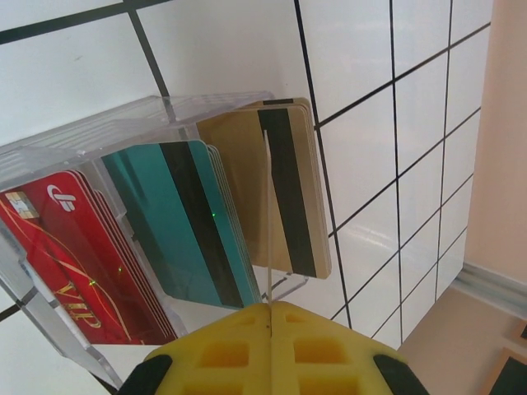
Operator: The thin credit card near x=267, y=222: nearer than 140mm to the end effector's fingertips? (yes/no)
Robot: Yes
